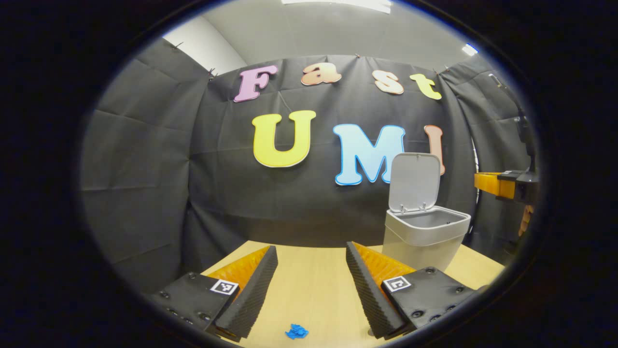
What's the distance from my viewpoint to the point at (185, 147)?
Roughly 804 mm.
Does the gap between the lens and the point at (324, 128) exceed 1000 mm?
No.
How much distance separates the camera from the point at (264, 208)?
Roughly 787 mm.
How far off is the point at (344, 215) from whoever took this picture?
Roughly 763 mm.
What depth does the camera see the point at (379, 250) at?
Roughly 678 mm.
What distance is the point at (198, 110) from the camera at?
Roughly 844 mm.
